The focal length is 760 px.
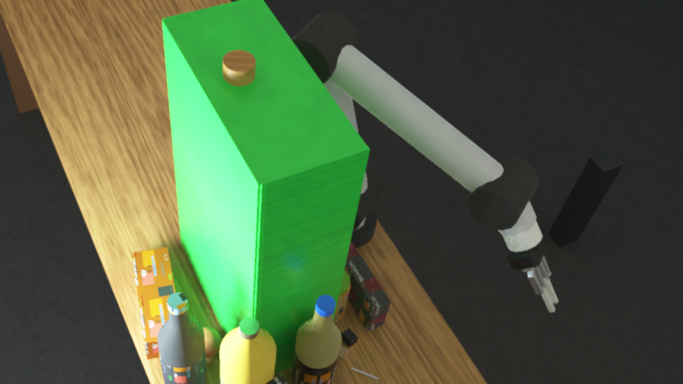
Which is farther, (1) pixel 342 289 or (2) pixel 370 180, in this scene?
(2) pixel 370 180

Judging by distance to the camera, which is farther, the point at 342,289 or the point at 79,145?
the point at 79,145

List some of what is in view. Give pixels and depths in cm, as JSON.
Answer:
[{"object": "box", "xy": [153, 293], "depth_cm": 143.4}, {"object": "block", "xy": [349, 337], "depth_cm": 147.3}, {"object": "cylinder", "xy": [238, 68], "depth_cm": 105.0}, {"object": "bottle", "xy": [317, 346], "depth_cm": 124.4}]

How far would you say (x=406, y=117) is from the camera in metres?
1.332

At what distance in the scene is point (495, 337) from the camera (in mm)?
2382

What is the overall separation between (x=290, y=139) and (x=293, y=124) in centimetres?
2.7

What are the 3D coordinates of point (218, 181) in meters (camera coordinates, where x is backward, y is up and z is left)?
(-1.140, 0.015, 0.184)

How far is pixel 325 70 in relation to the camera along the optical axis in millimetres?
1306

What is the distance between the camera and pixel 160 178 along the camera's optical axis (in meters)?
1.690

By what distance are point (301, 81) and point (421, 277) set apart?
1.503 m

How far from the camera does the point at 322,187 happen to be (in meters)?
1.034

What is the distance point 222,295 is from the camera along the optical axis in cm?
137.2

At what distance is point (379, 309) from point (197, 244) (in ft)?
1.207

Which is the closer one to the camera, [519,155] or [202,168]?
[202,168]

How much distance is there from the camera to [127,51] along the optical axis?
6.342 ft

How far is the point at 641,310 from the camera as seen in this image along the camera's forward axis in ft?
8.227

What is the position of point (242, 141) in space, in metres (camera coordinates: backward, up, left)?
(-1.004, 0.067, 0.131)

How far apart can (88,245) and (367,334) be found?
125.9 centimetres
